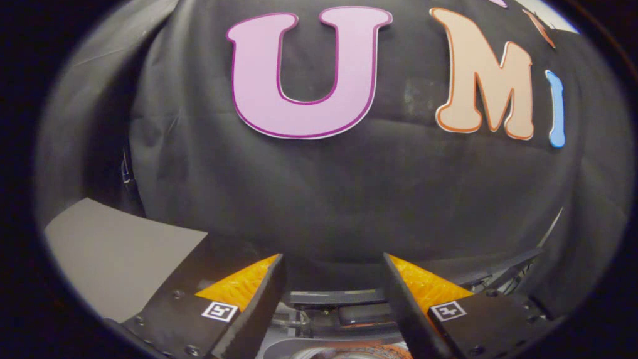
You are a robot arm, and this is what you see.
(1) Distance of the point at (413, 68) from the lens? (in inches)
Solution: 10.6 in
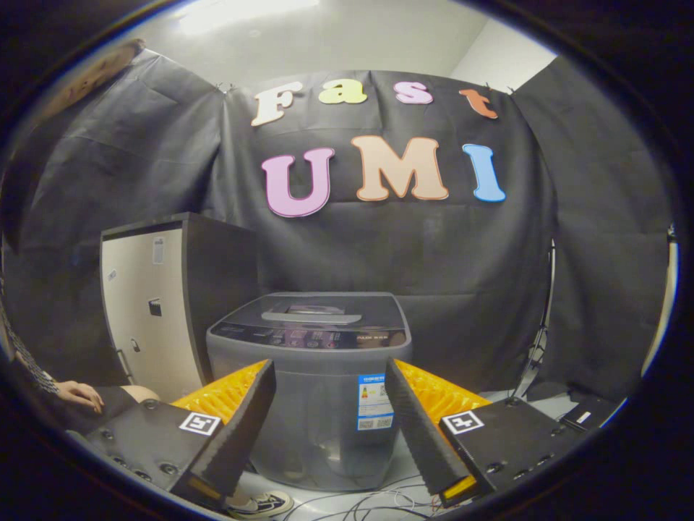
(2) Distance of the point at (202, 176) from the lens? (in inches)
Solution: 32.2 in
